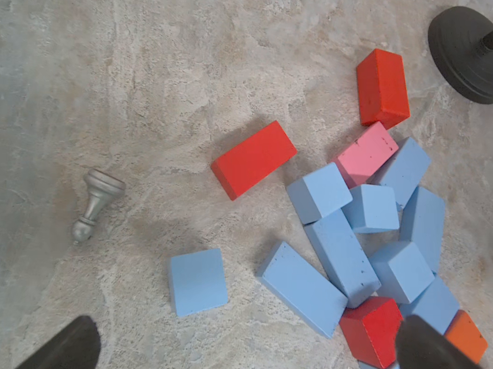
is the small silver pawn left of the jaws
Yes.
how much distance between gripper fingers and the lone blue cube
3.3 in.
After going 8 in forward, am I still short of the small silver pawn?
No.
